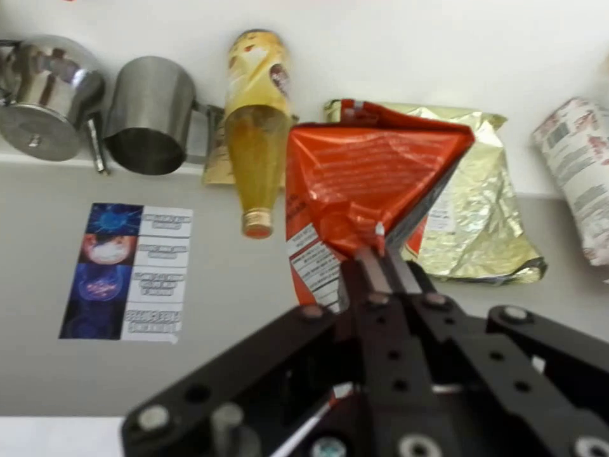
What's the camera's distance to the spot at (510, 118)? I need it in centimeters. Roughly 73.7 cm
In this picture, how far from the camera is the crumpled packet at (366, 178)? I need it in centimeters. Roughly 16.1 cm
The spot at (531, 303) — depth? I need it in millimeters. Roughly 662 mm
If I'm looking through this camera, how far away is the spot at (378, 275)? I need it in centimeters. Roughly 14.9 cm
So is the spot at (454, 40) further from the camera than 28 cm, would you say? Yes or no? Yes
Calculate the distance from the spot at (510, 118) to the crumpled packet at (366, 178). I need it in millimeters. Roughly 667 mm
